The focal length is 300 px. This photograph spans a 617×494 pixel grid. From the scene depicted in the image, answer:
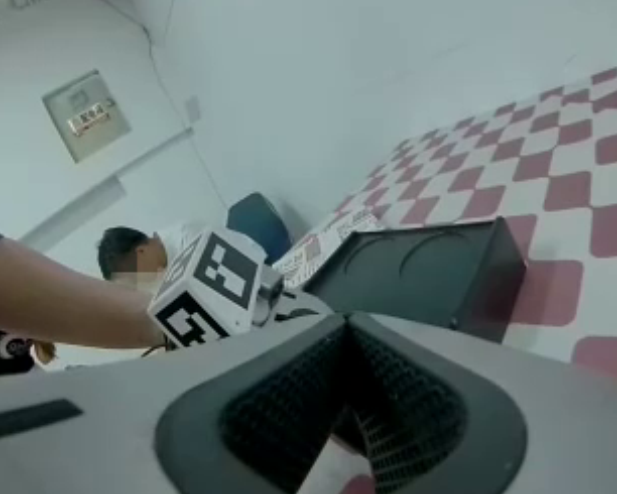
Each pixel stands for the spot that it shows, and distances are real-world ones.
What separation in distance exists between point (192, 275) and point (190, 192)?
2.270 m

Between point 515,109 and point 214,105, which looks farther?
point 214,105

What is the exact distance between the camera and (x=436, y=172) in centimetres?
64.9

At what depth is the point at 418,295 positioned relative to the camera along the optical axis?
29.8 cm

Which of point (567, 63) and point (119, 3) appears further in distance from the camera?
point (119, 3)

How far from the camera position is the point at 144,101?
202.7cm

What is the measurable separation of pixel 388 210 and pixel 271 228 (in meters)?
1.264

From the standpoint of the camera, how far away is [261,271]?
275 millimetres

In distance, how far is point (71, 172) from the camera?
6.082 feet

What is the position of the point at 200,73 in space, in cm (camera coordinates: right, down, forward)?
(-73.5, -107.4, 172.1)

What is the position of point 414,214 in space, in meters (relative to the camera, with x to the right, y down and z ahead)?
(0.206, -0.058, 0.572)

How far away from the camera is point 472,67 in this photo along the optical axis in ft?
2.200

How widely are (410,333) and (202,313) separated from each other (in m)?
0.166

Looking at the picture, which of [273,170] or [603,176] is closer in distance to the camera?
[603,176]

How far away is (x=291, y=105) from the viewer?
4.394 ft

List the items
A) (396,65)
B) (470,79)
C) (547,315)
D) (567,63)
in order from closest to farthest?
(547,315)
(567,63)
(470,79)
(396,65)

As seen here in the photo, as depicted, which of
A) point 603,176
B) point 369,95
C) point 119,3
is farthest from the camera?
point 119,3

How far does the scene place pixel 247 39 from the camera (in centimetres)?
122.4

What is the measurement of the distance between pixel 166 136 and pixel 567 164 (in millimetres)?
2428

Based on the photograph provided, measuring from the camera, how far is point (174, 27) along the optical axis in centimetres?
158.7

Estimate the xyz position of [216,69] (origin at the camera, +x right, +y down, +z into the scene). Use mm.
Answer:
(-575, -1010, 1574)

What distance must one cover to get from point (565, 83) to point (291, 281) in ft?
2.665

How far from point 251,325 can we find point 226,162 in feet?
7.431
